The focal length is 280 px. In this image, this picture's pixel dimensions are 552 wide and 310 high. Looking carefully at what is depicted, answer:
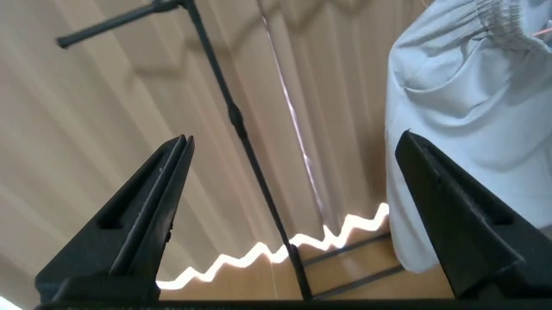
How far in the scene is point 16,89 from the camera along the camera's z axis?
81.8 centimetres

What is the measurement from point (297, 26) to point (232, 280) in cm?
116.9

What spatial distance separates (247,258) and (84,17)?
46.66 inches

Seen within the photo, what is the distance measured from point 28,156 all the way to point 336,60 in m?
1.057

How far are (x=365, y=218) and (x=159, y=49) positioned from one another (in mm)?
1116

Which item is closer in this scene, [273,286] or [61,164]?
[61,164]

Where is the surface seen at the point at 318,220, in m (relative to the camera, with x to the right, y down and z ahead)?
(0.221, 0.301, 1.288)

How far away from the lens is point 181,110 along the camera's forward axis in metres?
0.931

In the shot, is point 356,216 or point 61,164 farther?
point 356,216

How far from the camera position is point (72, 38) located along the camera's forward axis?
62.6 cm

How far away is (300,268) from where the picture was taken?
49.94 inches

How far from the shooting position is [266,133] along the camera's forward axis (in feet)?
3.391

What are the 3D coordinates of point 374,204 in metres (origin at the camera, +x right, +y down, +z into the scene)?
(0.482, 0.231, 1.289)

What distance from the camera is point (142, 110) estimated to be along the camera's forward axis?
2.957 feet

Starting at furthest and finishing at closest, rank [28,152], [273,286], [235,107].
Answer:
[273,286], [28,152], [235,107]

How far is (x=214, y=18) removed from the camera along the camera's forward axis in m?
0.807

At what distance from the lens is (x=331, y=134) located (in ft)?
3.428

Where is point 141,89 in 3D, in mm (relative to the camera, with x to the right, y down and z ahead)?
(-396, -200, 863)

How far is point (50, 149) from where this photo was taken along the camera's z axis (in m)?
0.924

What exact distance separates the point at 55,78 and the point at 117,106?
0.173 metres

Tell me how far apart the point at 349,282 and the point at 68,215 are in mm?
1171

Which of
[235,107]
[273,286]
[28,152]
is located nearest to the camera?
[235,107]
